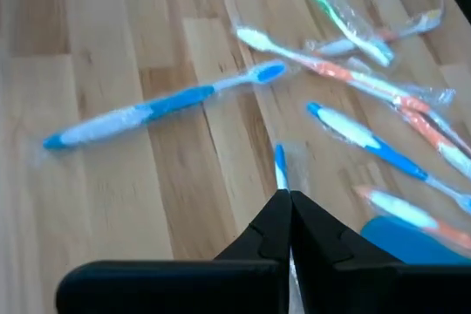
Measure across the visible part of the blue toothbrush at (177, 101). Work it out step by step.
True size ≈ 19.4 cm
Opposite edges: (44, 147), (285, 64)
Apparent size = sqrt((285 - 44)^2 + (147 - 64)^2) = 255 px
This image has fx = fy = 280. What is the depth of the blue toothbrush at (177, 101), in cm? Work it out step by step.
Distance from the camera = focal length * true size / apparent size = 280 * 19.4 / 255 = 21.3 cm
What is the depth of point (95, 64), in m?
0.214
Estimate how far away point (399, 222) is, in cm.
22.2
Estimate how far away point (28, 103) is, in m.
0.191
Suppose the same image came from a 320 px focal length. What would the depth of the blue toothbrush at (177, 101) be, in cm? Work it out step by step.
Distance from the camera = focal length * true size / apparent size = 320 * 19.4 / 255 = 24.3 cm
